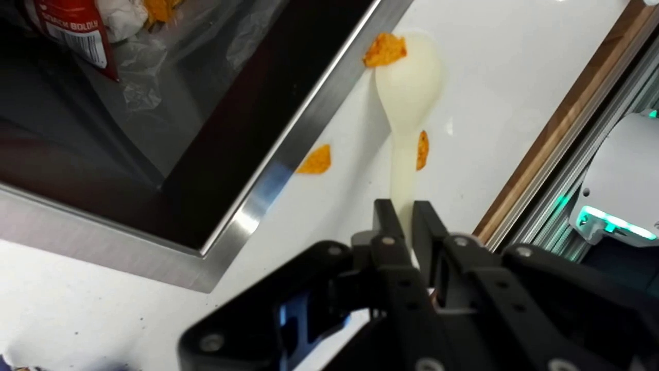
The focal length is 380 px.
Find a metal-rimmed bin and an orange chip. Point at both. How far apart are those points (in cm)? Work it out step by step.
Metal-rimmed bin: pixel (309, 124), depth: about 18.4 cm
Orange chip: pixel (384, 50), depth: about 19.2 cm
Difference in the image plane: about 5.4 cm
Depth difference = 19.2 - 18.4 = 0.8 cm
Straight-line distance = sqrt(difference in the image plane^2 + depth difference^2) = sqrt(5.4^2 + 0.8^2) = 5.5 cm
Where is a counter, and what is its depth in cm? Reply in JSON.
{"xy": [488, 67], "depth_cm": 25.2}
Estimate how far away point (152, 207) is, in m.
0.188
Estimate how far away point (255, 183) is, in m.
0.178
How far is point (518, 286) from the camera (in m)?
0.097
